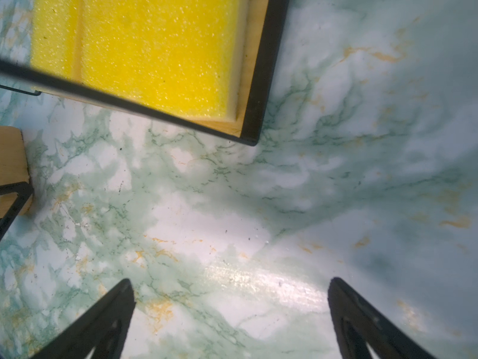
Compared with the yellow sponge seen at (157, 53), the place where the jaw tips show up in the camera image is lower.
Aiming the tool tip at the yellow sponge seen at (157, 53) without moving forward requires 44 millimeters to the left and 95 millimeters up.
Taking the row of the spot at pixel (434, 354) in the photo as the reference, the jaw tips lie above it.
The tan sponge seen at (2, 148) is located 366 millimeters from the end effector's fingertips.
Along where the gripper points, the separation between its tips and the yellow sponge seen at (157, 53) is 84 millimeters.
